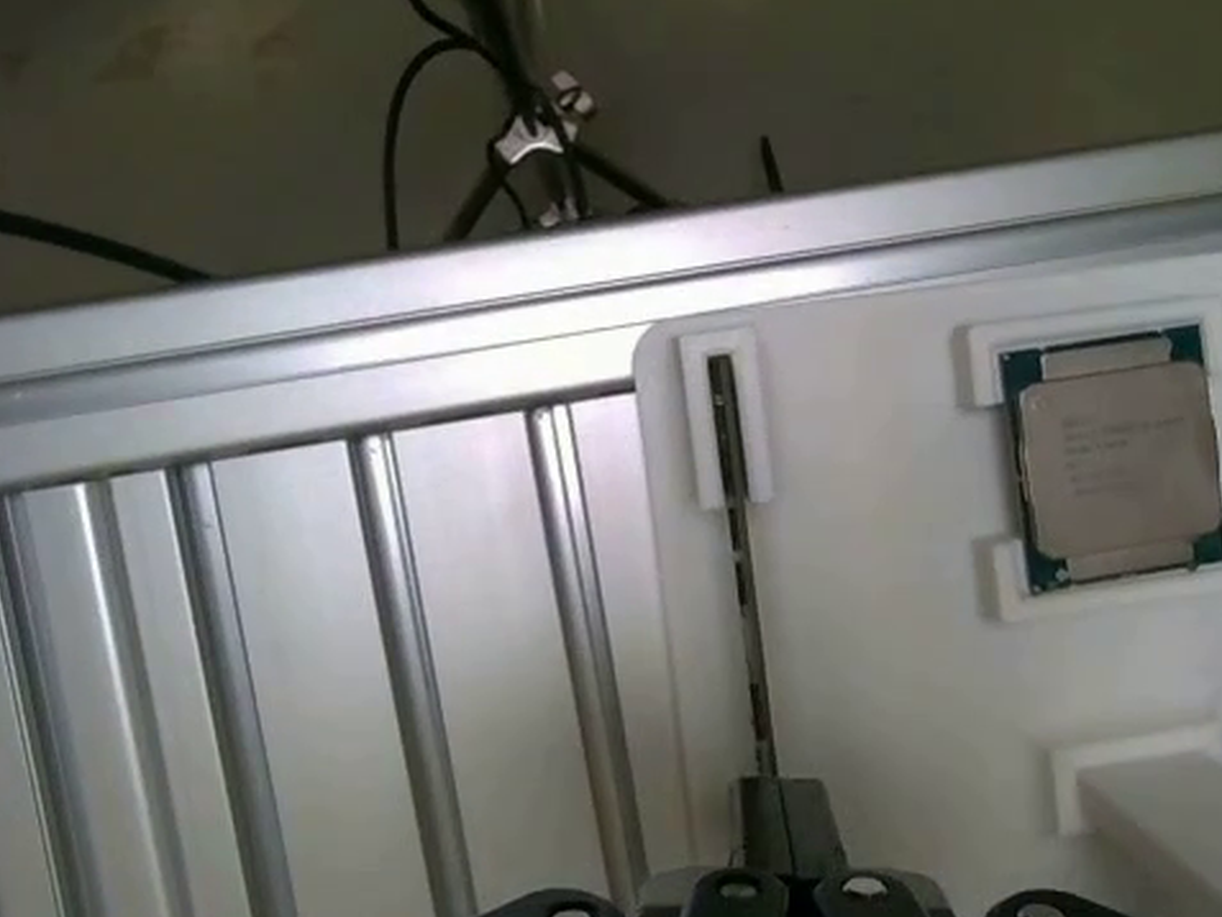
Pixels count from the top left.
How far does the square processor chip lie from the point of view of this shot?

8.3 inches.

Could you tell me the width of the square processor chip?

1.7 inches.

